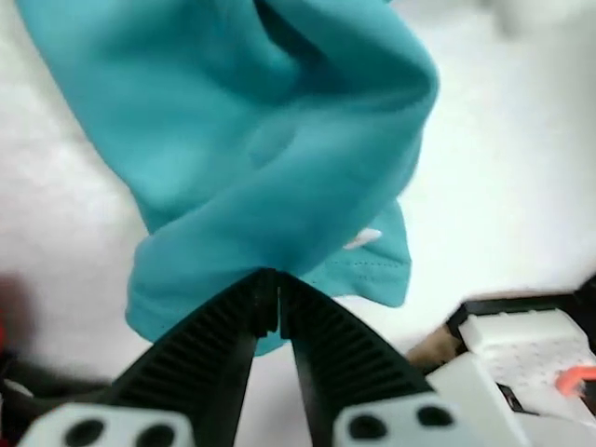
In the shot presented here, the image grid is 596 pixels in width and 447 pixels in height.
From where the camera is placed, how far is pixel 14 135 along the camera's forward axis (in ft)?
0.45

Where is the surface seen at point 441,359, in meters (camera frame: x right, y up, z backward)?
(0.075, -0.072, -0.222)

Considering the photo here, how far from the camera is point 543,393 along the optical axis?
0.698ft

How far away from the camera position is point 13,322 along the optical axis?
17.7 cm

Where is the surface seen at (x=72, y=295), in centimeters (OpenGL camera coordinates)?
(-9.2, -3.0, -17.1)

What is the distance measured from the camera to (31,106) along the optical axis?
13.1 centimetres

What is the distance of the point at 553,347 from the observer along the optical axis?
0.20m

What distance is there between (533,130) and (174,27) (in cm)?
12.5

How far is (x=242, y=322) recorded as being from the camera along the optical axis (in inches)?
4.19

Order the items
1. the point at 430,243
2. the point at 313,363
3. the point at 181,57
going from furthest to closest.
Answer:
the point at 430,243 → the point at 181,57 → the point at 313,363

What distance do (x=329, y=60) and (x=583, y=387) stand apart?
0.669 ft

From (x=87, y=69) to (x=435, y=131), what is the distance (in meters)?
0.11

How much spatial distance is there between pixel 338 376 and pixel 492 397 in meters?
0.13

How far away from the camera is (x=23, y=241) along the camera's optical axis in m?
0.16

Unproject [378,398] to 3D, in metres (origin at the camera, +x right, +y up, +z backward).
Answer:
(0.015, -0.034, -0.081)

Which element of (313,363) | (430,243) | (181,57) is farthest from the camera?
(430,243)

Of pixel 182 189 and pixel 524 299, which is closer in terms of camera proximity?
pixel 182 189

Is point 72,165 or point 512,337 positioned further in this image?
point 512,337

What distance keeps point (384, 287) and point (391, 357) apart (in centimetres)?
7.6

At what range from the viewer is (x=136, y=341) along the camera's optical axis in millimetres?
188

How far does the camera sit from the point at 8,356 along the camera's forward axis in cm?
18.4

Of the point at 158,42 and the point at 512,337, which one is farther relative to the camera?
the point at 512,337

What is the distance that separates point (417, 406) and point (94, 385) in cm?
17.8
